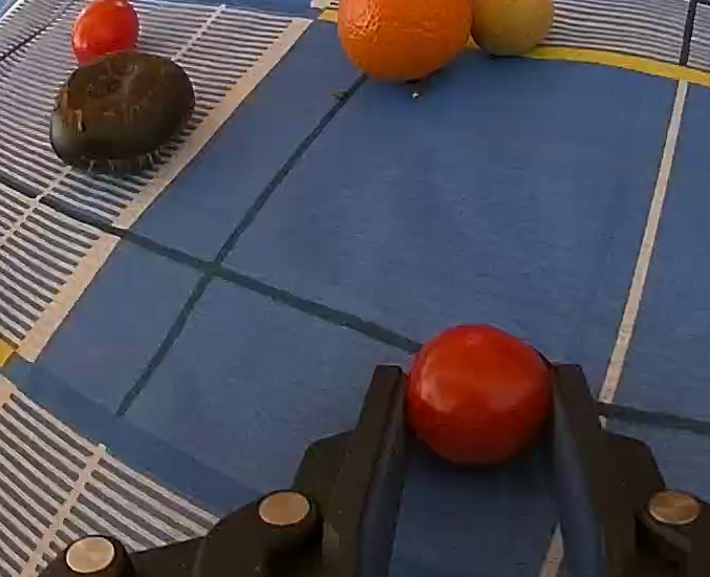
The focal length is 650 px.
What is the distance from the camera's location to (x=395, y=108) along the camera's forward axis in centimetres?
18.1

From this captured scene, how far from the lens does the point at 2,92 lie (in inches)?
9.16

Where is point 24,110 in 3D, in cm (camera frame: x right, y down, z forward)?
(-13.2, -6.4, 22.2)

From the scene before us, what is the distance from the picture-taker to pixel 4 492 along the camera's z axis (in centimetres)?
13.0

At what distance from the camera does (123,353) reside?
0.488 feet

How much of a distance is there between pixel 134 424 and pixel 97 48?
0.476 feet

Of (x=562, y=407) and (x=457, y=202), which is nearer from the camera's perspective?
(x=562, y=407)

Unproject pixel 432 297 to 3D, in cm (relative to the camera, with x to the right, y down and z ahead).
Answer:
(1.7, 0.2, 14.1)

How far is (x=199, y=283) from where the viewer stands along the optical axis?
0.157m

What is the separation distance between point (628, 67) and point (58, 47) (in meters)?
0.229

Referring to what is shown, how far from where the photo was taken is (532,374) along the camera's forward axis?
0.109 meters

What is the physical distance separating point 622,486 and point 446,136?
0.370ft

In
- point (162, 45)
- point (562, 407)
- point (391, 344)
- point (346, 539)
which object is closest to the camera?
point (346, 539)

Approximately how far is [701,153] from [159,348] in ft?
0.473

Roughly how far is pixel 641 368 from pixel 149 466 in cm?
10.4

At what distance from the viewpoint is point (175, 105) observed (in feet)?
0.590

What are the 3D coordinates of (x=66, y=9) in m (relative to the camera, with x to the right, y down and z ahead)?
(-0.143, -0.124, 0.264)

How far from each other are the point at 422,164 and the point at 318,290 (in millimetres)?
45

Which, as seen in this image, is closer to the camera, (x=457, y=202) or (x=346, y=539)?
(x=346, y=539)

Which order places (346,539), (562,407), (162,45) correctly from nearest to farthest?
(346,539) < (562,407) < (162,45)

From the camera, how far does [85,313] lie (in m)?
0.158

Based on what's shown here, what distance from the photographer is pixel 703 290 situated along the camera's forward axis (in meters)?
0.126

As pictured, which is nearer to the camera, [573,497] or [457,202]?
[573,497]
